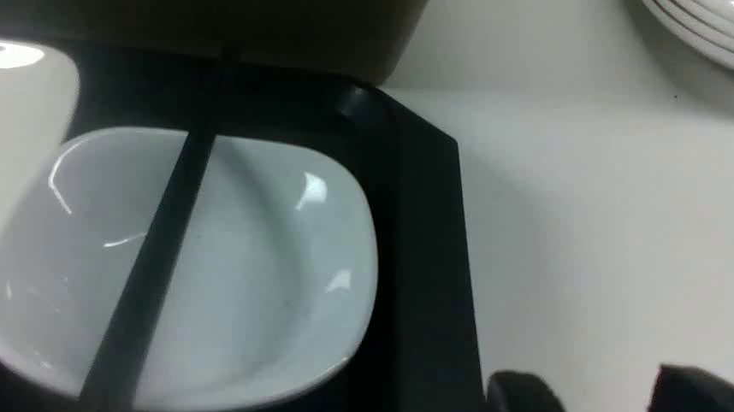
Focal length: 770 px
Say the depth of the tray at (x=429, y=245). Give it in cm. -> ~27.5 centimetres
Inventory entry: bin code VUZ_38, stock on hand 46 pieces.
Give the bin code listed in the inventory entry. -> VUZ_38
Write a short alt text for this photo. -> A white dish in a black tray beneath a dark bar, next to a pale surface with stacked white dishware at its corner.
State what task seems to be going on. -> A gripper seems to be handling or sorting white dishes around a black tray, though it isn't holding any in view.
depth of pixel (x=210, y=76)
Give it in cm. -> ~37.6 centimetres
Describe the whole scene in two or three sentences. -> A glossy white dish with rounded corners sits in a black tray or container, with a dark bar crossing over it. Another white piece is partly visible at the left edge, and stacked white plates or bowls show in the top right corner on a pale surface. Two dark gripper tips poke in at the bottom right.
